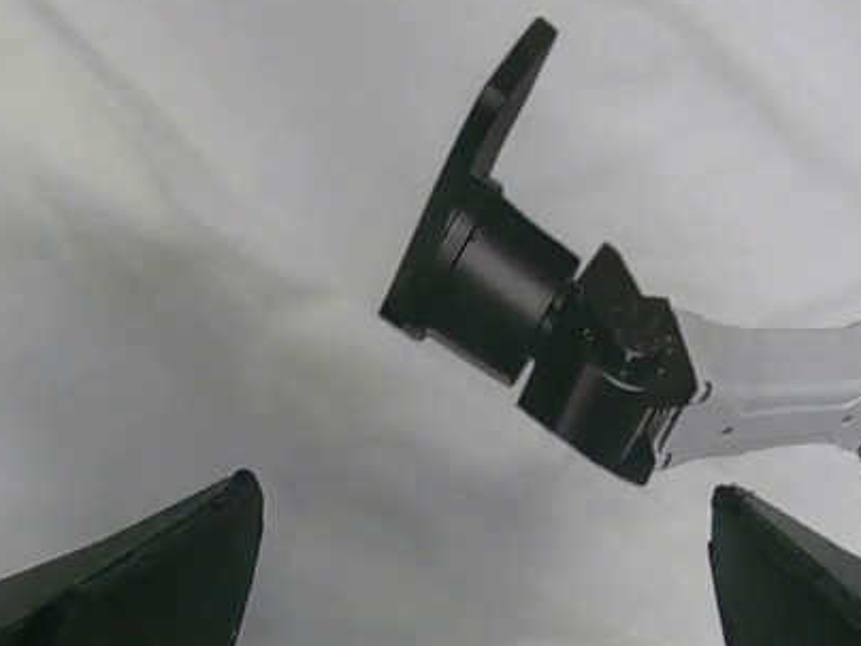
What's the remaining forward stroke to the white cloth at [145, 120]? Roughly is fine. Use a full sentence.
Ignoring sideways offset, the white cloth at [145, 120] is ahead of the fingertips along the approach axis by 0.07m.

left or right of the jaws: the white cloth at [145, 120]
Use a full sentence.
The lateral correction needed for the white cloth at [145, 120] is to the left.

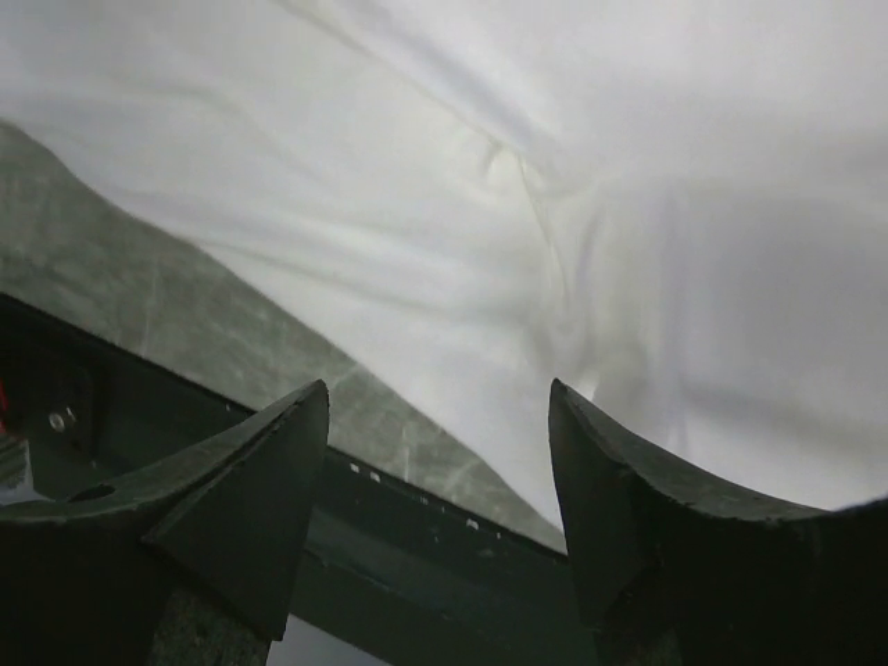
What's the remaining forward stroke to the layered white cloth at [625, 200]? Roughly is fine. Use a full sentence.
Ignoring sideways offset, the layered white cloth is ahead of the fingertips along the approach axis by 0.08m.

left or right of the jaws: the layered white cloth
Use a full sentence.
The lateral correction needed for the layered white cloth is to the right.

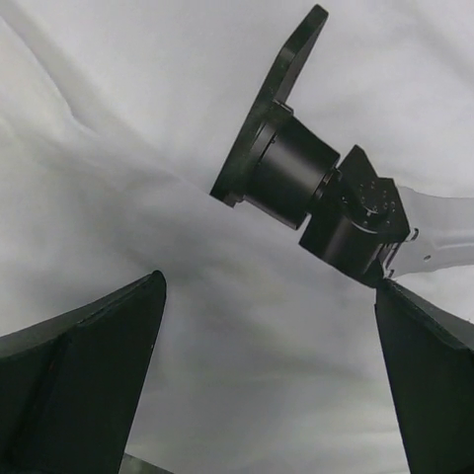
What's the remaining forward stroke to the white cloth at [110, 104]? Roughly is fine. Use a full sentence.
Ignoring sideways offset, the white cloth at [110, 104] is ahead of the fingertips along the approach axis by 0.04m.

left or right of the jaws: the white cloth at [110, 104]
Use a full sentence.
The lateral correction needed for the white cloth at [110, 104] is to the left.

